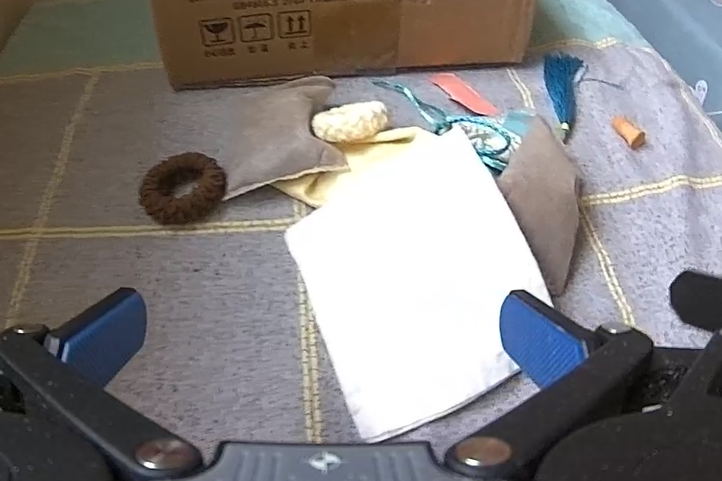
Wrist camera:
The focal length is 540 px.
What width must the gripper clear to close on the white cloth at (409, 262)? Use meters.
0.095 meters
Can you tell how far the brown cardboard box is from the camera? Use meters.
0.318 meters
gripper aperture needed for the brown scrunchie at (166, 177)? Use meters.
0.047 meters
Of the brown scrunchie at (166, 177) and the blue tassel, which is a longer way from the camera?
the blue tassel
